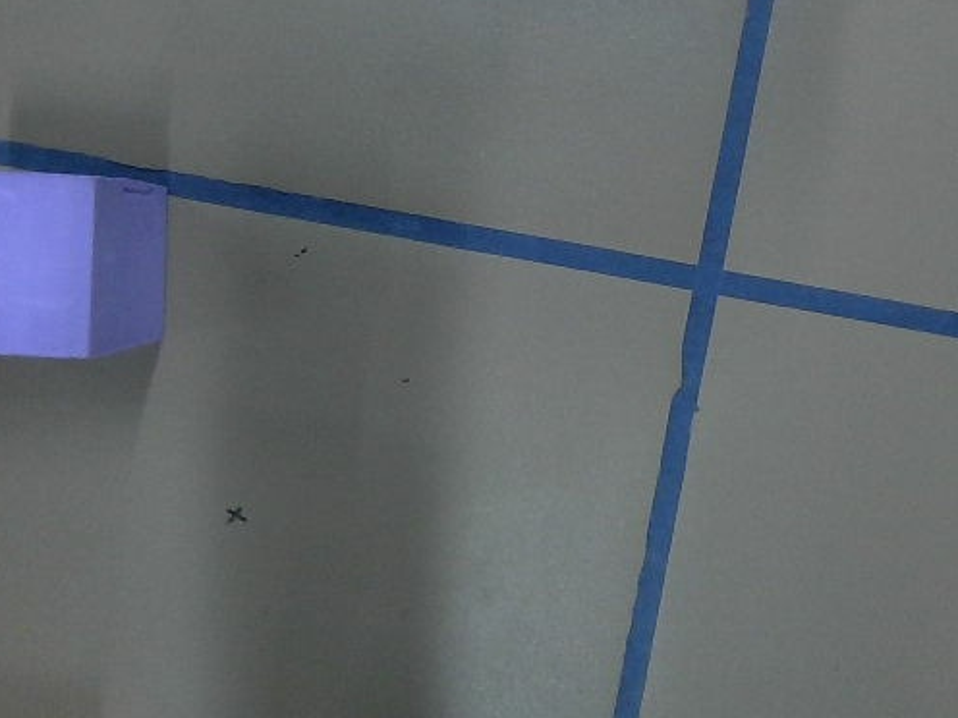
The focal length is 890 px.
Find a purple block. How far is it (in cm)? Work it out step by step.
Pixel: (41, 265)
Opposite edges: (36, 356), (41, 174)
Apparent size = √((41 - 36)² + (356 - 174)²) = 182 px
Physical size ≈ 5.9 cm
Distance = focal length · physical size / apparent size = 890 · 5.9 / 182 = 28.9 cm
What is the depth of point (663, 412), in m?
0.359
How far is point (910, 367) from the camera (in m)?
0.361
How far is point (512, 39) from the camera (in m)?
0.354
